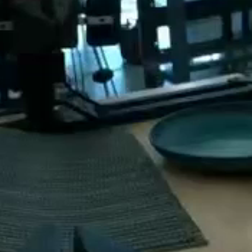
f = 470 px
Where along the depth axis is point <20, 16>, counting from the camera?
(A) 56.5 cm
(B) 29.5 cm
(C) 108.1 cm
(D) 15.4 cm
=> (A)
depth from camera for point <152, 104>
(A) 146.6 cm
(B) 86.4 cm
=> (B)
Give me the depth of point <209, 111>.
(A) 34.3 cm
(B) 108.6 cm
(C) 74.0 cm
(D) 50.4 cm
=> (C)
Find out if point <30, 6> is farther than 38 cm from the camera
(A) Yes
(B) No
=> (A)
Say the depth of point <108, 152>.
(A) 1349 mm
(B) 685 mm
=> (B)
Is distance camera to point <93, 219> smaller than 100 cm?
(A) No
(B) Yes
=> (B)
